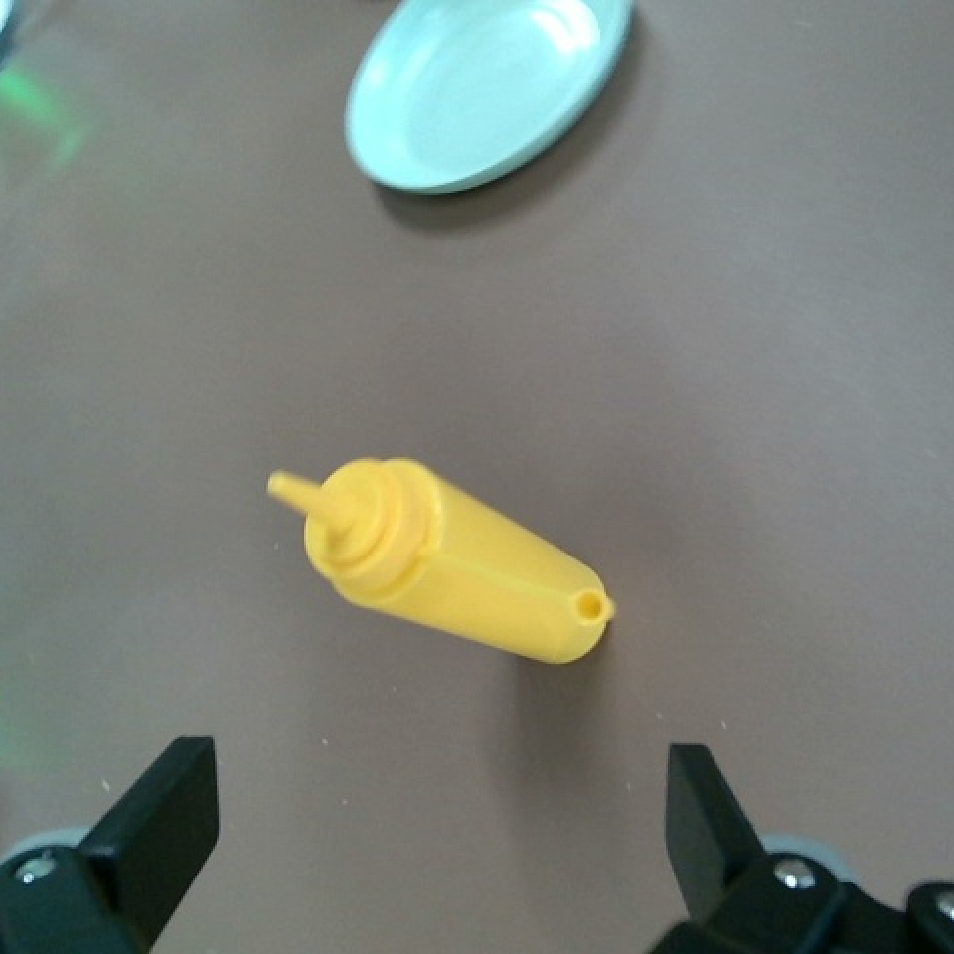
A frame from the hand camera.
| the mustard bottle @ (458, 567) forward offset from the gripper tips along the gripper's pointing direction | 75 mm |
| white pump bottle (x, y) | No white pump bottle in view |
